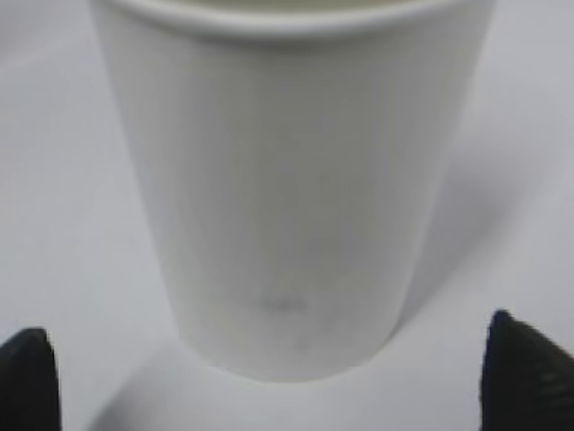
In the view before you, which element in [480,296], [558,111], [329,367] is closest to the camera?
[329,367]

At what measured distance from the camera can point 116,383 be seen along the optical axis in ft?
0.500

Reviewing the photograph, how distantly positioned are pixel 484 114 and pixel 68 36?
0.507 ft

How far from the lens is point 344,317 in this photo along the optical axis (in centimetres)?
13.8

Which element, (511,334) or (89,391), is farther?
(89,391)

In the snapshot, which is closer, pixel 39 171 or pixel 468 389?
pixel 468 389

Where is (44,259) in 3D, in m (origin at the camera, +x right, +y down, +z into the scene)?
(-0.060, 0.011, 0.182)

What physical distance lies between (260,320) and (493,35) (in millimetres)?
183

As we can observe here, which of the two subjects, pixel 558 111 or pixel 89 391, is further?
pixel 558 111

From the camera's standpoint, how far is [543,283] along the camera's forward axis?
17.5cm

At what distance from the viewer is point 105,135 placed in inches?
8.83

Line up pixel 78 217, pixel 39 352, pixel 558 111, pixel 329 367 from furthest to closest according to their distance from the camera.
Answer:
pixel 558 111, pixel 78 217, pixel 329 367, pixel 39 352

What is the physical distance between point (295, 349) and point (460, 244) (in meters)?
0.063

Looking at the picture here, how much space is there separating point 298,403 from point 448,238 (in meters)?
0.063

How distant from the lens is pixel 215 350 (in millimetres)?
151

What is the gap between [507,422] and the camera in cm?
11.1

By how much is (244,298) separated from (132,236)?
0.216 feet

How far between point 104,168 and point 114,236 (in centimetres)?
3.1

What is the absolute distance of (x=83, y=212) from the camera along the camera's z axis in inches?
7.70

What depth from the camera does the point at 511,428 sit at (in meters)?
0.109

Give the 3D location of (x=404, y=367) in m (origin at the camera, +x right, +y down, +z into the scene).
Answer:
(0.025, 0.032, 0.156)

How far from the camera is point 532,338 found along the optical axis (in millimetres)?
113

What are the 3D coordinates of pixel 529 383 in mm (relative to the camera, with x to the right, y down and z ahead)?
(34, 23, 103)
